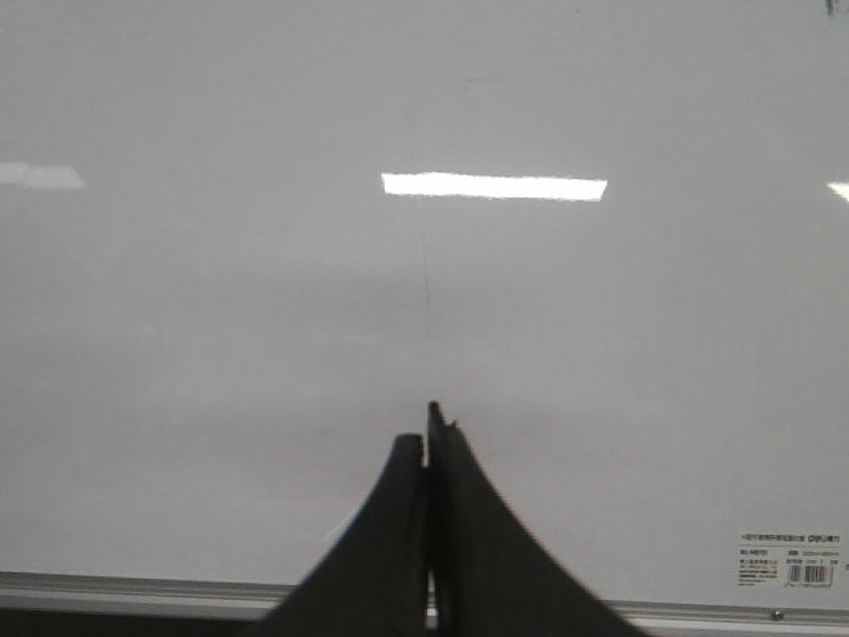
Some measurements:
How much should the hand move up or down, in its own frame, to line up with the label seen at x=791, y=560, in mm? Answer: down: 164 mm
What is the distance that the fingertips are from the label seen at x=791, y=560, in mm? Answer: 295 mm
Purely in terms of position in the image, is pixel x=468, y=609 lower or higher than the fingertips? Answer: lower
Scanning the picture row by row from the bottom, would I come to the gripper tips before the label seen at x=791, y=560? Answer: no
